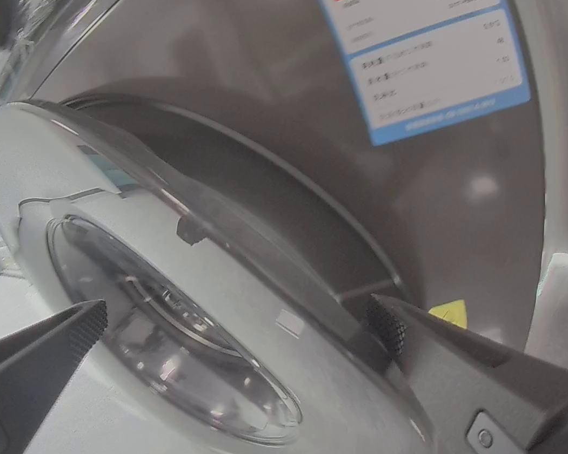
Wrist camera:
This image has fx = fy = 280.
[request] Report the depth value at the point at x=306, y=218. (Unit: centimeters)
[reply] Roughly 14.5 cm.
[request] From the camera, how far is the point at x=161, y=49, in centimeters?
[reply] 10.8 cm or so.
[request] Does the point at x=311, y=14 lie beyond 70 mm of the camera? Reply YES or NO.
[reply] YES
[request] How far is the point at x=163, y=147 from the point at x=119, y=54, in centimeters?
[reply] Straight line: 5.9 cm.
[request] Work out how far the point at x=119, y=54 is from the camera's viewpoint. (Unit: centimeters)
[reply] That's 11.4 cm.
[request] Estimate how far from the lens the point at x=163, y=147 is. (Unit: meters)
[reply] About 0.146 m.
